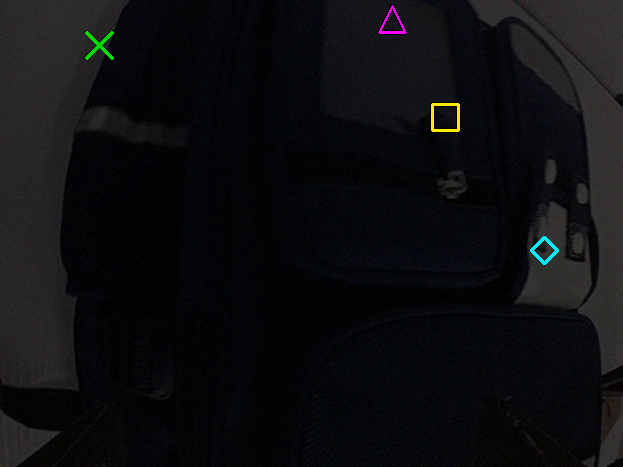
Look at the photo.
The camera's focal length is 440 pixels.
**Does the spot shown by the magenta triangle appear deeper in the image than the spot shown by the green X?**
No

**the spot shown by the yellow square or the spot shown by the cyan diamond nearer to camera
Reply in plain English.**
Looks like the spot shown by the yellow square.

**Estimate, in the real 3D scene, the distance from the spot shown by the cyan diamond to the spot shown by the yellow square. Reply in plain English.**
Around 4.0 inches, point to point.

